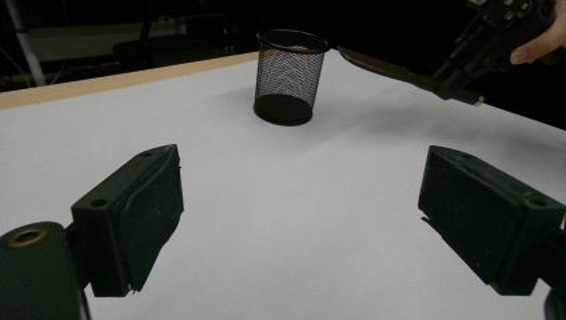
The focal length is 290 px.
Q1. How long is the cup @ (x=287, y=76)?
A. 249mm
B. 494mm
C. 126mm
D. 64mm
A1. C

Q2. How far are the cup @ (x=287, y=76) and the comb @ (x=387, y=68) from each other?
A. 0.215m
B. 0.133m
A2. B

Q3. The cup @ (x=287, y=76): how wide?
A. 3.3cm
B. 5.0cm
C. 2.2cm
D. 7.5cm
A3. D

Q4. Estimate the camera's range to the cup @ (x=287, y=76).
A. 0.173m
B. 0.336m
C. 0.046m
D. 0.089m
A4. B

